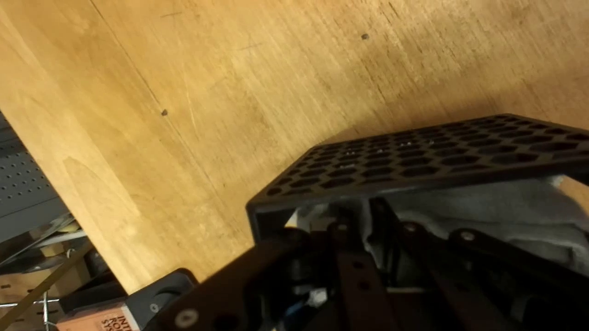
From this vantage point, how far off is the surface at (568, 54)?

20.7 centimeters.

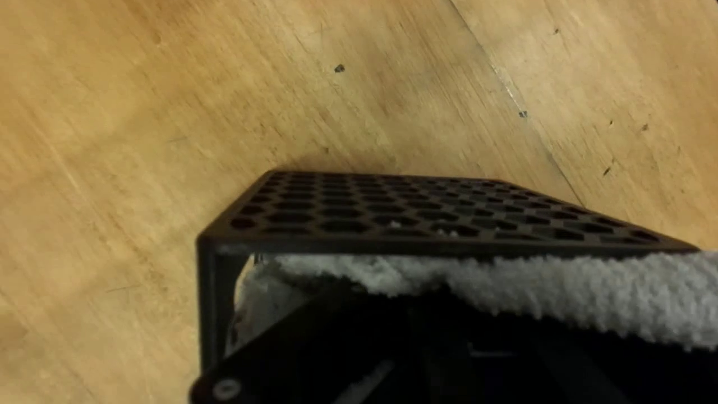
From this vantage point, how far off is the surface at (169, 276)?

23.9 centimeters.

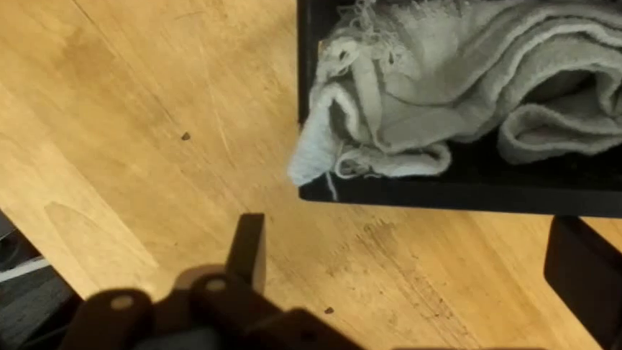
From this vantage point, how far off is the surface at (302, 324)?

9.5 centimeters.

